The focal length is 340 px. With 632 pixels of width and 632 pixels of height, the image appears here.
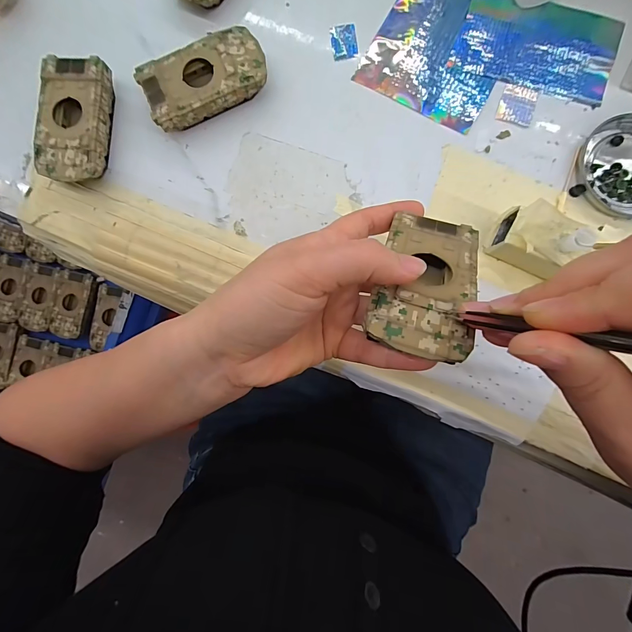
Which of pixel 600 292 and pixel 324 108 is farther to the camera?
pixel 324 108

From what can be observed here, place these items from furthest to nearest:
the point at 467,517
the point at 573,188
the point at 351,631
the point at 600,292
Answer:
the point at 467,517, the point at 573,188, the point at 351,631, the point at 600,292

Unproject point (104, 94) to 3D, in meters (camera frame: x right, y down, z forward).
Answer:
(-0.170, -0.178, 0.271)

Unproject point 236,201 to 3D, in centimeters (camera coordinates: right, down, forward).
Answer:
(-6.6, -9.6, 28.2)

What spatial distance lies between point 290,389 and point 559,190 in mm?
354

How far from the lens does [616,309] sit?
93mm

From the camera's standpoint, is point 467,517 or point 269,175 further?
point 467,517

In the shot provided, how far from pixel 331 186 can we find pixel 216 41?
14.1cm

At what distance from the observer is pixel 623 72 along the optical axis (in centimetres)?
27.0

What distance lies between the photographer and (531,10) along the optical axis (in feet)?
0.91

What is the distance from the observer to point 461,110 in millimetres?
274

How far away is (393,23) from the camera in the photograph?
284 millimetres

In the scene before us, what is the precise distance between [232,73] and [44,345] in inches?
18.32

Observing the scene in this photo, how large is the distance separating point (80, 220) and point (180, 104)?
129 millimetres

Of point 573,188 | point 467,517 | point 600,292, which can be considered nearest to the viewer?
point 600,292

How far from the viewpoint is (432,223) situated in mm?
199

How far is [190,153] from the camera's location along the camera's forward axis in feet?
0.94

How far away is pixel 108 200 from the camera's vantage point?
28.4cm

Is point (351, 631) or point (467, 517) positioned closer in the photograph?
point (351, 631)

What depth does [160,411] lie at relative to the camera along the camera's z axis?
0.621 ft

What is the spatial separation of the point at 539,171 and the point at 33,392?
1.310 feet

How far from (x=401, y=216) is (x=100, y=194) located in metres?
0.25

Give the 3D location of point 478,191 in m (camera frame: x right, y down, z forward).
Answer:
(0.130, -0.100, 0.271)
